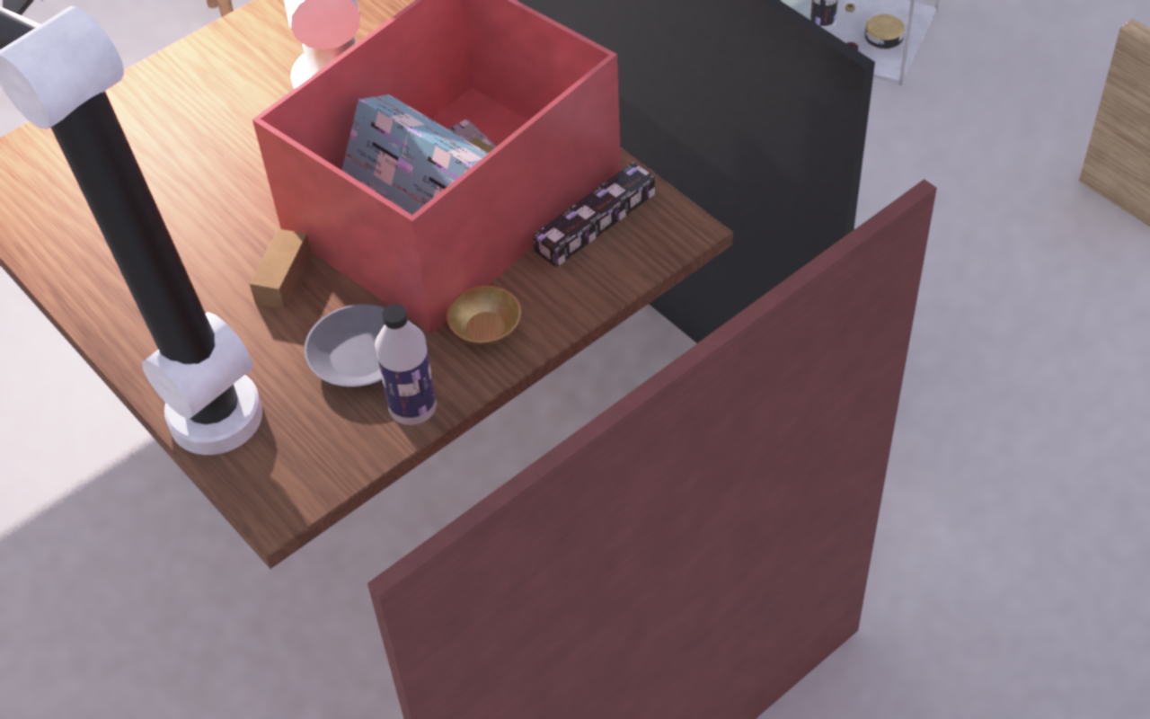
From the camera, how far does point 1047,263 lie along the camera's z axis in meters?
3.250

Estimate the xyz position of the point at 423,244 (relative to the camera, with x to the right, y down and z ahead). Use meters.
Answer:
(-0.194, -0.147, 2.131)

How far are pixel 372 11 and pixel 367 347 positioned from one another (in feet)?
2.328

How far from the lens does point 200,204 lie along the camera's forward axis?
7.970 ft

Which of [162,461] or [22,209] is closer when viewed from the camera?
[22,209]

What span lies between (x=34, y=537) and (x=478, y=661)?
1375mm

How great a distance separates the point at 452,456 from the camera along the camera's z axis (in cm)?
302.2

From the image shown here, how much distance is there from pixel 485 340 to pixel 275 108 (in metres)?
0.420

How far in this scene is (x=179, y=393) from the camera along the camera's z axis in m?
2.042

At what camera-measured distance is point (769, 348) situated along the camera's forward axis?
190.2 cm

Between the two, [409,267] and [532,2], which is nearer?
[409,267]

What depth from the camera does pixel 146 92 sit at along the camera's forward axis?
258.9cm

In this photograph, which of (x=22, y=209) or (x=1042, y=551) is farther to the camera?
(x=1042, y=551)

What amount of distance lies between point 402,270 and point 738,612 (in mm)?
673

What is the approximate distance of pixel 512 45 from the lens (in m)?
2.410

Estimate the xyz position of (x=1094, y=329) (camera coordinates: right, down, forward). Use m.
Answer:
(0.983, -0.057, 3.141)

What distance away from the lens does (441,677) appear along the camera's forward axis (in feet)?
6.007
